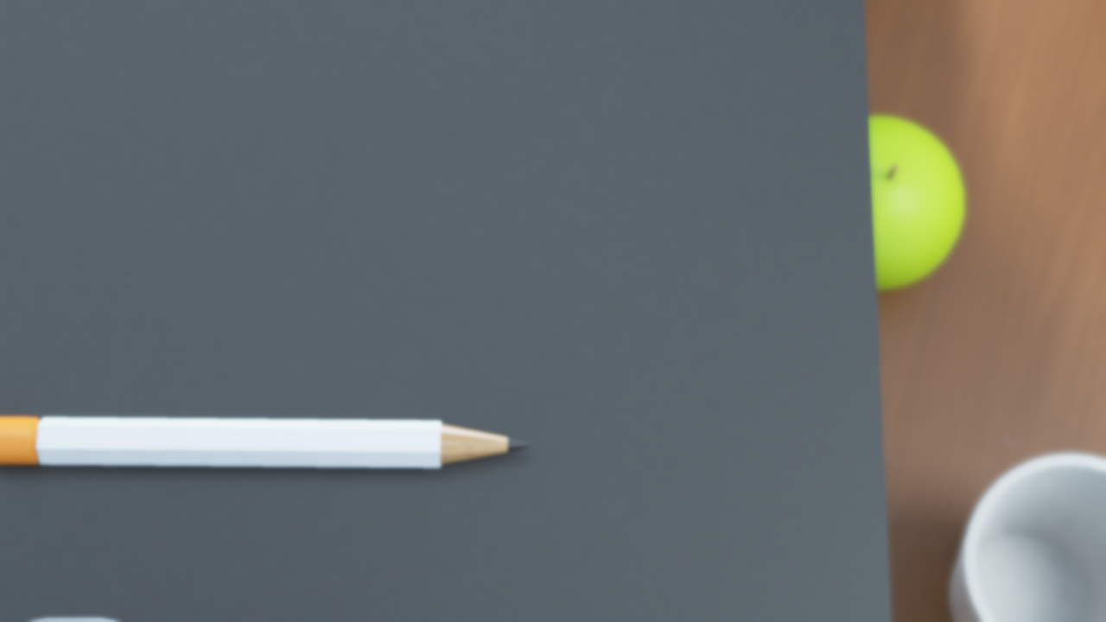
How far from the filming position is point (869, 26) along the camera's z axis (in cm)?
81.6

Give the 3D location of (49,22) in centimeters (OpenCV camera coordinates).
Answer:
(-9.0, -5.2, 38.7)

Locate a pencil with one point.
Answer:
[243,442]

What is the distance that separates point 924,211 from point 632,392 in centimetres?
38.9

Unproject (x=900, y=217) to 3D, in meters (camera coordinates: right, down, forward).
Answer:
(0.119, -0.032, 0.738)

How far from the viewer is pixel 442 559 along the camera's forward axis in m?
0.363

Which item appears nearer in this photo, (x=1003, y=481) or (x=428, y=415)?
(x=428, y=415)

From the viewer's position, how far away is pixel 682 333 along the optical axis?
1.228 ft

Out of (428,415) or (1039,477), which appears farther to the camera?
(1039,477)

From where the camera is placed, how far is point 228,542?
36.2 centimetres

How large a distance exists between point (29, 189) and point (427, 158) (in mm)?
69

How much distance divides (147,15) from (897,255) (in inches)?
15.95

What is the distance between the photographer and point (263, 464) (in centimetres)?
36.2

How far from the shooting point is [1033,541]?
0.760 m

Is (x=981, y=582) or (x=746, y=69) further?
(x=981, y=582)

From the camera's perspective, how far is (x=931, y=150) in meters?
0.749

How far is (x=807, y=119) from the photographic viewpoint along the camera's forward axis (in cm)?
38.5

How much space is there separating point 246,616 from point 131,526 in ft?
0.081
